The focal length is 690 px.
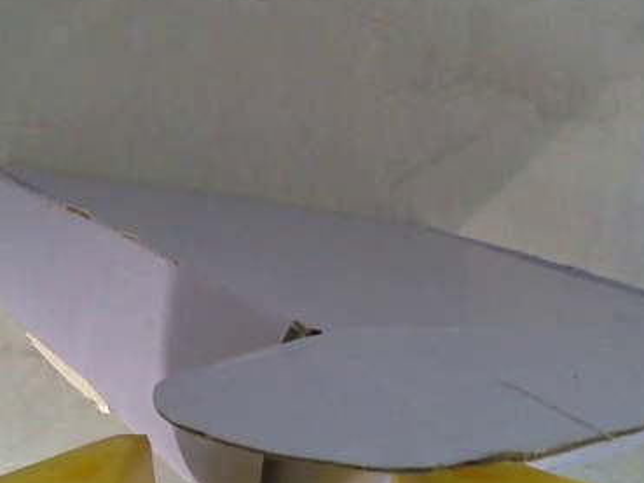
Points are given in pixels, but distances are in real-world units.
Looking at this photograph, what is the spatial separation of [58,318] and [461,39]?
0.229 meters

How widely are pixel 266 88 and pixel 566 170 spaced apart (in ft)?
0.733

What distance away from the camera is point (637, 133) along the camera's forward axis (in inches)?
17.74

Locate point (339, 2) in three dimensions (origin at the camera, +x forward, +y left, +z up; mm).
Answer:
(257, -7, 91)

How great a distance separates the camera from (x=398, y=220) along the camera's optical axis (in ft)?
1.009

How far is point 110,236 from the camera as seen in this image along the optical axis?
13.7 cm

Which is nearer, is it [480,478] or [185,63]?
[480,478]

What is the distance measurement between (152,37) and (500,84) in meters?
0.190

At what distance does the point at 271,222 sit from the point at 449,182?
13.8 cm

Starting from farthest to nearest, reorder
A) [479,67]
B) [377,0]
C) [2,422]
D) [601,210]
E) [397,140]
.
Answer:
1. [601,210]
2. [479,67]
3. [397,140]
4. [377,0]
5. [2,422]

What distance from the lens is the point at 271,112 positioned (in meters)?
0.247

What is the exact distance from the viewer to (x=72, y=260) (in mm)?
145

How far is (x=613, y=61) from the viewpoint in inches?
16.10

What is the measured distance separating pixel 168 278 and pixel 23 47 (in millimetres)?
99

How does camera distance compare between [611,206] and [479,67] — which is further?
[611,206]

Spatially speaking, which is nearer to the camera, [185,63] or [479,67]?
[185,63]

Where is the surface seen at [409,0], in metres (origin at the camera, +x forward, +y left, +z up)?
(0.283, -0.036, 0.100)

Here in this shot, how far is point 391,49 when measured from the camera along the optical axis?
282 mm

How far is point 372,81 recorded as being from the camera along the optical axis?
279 millimetres

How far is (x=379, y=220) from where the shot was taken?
0.294m

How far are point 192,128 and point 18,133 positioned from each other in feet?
0.191

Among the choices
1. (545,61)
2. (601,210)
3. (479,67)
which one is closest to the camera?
(479,67)

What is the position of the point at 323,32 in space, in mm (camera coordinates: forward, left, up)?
(255, -1, 79)
